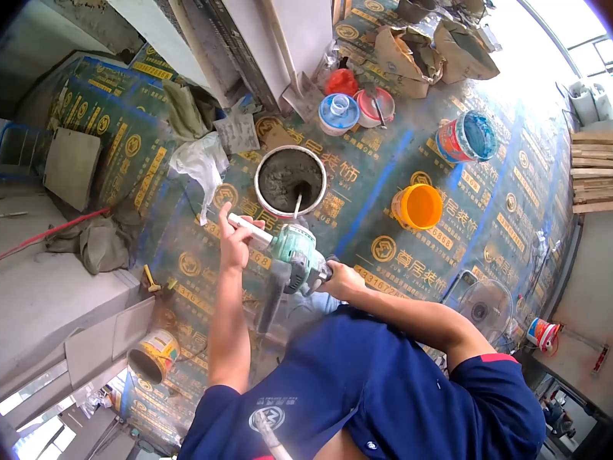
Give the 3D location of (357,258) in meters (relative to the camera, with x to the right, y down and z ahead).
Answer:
(0.307, 0.169, 1.382)

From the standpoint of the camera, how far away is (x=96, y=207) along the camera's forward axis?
1207 mm

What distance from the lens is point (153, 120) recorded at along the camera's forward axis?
1.23 meters

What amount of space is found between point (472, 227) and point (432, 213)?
50.9cm

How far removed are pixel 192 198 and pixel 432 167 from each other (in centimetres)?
153.1

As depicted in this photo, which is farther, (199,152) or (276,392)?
(199,152)

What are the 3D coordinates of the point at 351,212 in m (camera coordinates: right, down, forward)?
(0.257, -0.103, 1.343)

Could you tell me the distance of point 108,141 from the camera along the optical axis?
121.0 centimetres

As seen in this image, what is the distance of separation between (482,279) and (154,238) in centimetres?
238.5

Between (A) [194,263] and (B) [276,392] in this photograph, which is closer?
(B) [276,392]

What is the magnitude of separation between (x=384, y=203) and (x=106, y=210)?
192.0 centimetres

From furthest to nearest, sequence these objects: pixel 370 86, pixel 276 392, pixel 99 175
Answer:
pixel 99 175, pixel 370 86, pixel 276 392

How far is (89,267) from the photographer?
98.8cm

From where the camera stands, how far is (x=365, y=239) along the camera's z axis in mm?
1370

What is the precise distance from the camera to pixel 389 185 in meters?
1.35

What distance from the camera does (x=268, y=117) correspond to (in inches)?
51.43

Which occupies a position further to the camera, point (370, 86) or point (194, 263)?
point (194, 263)

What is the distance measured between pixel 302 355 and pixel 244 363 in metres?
0.14

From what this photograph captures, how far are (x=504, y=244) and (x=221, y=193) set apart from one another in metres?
2.11

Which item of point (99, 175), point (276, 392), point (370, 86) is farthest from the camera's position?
point (99, 175)

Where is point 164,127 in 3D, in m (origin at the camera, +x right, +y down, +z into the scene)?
(-0.929, -0.679, 1.234)

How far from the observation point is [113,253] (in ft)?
3.90

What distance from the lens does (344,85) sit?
119.5 centimetres
